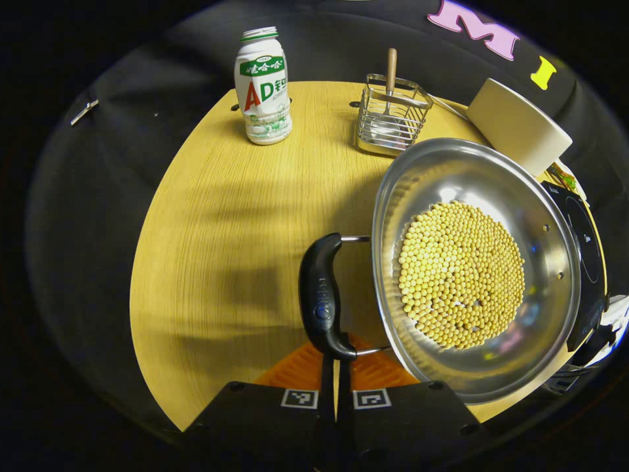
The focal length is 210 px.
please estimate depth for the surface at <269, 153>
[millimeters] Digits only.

245

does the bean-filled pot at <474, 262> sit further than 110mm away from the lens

yes

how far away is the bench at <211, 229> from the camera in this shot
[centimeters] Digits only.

19.5

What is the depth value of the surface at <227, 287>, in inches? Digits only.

6.7

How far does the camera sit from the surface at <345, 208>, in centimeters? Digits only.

21.3

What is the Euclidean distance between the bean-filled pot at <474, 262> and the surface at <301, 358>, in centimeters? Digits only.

19.6

